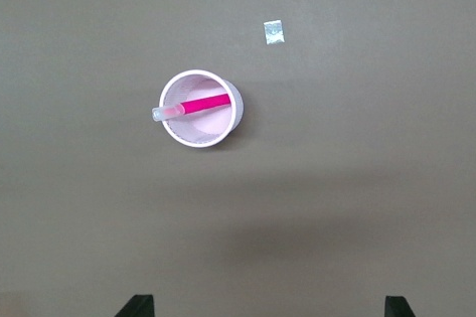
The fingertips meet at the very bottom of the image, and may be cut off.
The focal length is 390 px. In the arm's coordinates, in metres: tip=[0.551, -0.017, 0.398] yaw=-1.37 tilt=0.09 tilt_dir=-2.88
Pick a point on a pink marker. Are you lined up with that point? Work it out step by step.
Pink marker: pixel (164, 113)
Spot straight below the gripper: (287, 149)
Offset right in the image ≈ -0.138 m
Offset up in the image ≈ 0.063 m
Image right, in the arm's axes = (cos(yaw), sin(yaw)) = (cos(-1.37), sin(-1.37)) = (0.199, -0.980)
Image up, in the arm's axes = (-sin(yaw), cos(yaw)) = (0.980, 0.199)
Move = offset right * image right + offset up * image up = -0.138 * (0.199, -0.980) + 0.063 * (0.980, 0.199) = (0.034, 0.148) m
Goal = tip + move = (0.551, -0.017) + (0.034, 0.148) = (0.585, 0.131) m
Distance to move = sqrt(0.034^2 + 0.148^2) = 0.152 m
Lined up (within 0.02 m)? 0.152 >= 0.02, so no
